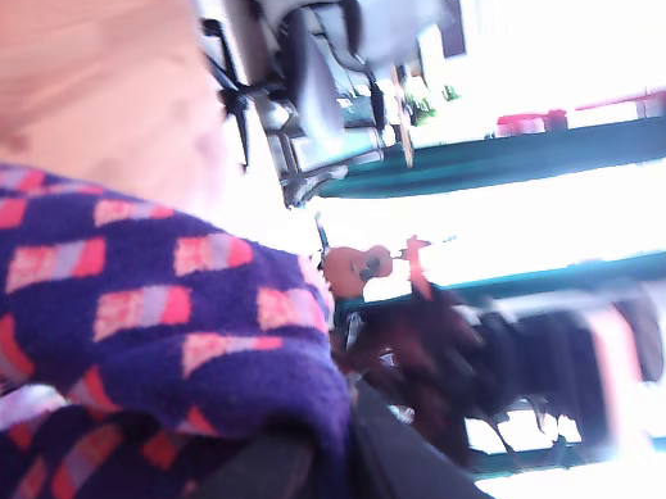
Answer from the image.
The z-distance from the camera to the surface at (x=208, y=12) is 2.5 metres.
As far as I can tell, the surface at (x=389, y=1) is 2.3 metres from the camera.
Measured from the camera, the surface at (x=350, y=486) is 0.1 metres away.
